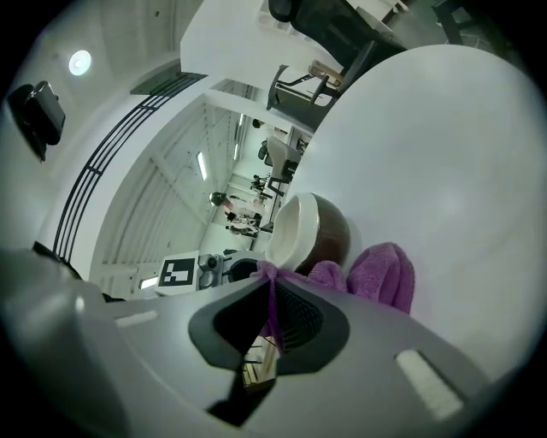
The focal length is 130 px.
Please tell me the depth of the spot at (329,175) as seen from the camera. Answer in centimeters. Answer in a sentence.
The z-distance from the camera to the spot at (329,175) is 21.9 cm.
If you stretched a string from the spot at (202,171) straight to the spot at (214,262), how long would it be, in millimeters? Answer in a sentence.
From the spot at (202,171) to the spot at (214,262) it is 4045 mm.
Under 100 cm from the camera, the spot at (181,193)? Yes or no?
no
